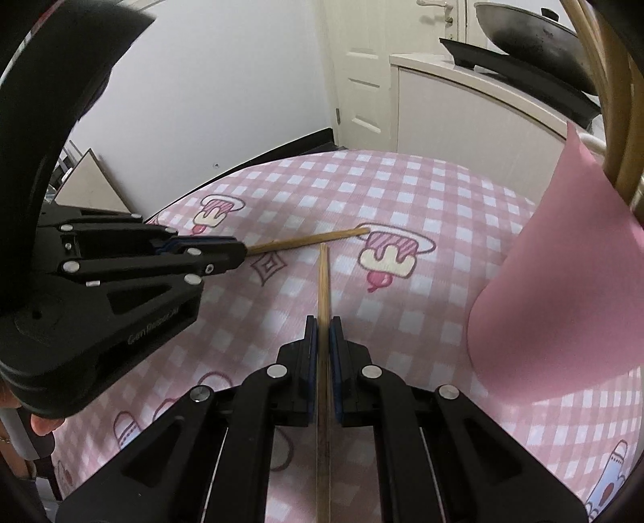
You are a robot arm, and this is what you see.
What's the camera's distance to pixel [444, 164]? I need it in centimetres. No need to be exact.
19
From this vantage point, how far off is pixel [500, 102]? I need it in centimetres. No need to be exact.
20
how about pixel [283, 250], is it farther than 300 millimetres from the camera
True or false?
false
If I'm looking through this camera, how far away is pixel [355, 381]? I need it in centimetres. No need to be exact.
8
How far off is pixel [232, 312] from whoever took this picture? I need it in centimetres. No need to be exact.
14
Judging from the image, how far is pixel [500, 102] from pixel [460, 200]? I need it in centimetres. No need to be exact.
19
